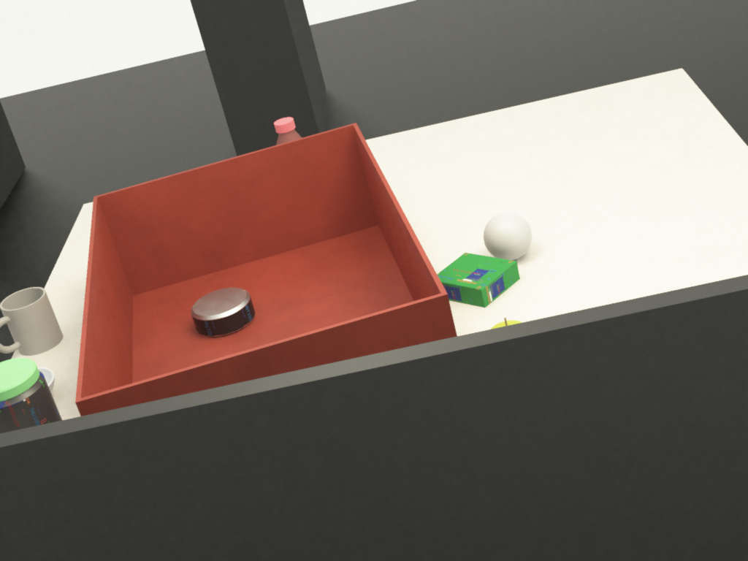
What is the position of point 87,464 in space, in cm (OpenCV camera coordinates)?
(-21.4, 13.7, 92.1)

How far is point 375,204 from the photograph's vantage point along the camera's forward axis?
182.3 cm

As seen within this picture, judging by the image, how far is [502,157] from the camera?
79.81 inches

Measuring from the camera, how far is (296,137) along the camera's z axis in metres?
1.86

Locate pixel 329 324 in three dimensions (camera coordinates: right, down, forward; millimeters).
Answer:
(-59, 59, 1646)

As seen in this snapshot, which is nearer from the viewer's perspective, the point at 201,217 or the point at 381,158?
the point at 201,217

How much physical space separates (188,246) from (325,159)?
0.800 feet

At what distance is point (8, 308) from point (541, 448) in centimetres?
108.8

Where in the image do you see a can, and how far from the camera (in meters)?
[223, 312], 1.672 meters

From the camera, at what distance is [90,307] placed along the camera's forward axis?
1.48m

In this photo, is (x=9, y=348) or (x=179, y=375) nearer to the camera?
(x=179, y=375)

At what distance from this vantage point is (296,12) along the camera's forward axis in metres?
4.39

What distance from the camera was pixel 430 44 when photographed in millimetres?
5139

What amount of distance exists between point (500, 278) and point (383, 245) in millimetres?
267

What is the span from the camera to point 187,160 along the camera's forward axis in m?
4.56

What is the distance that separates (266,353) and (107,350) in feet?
1.03

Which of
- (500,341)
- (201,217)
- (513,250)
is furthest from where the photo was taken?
(201,217)

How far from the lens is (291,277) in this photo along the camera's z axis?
1.80m
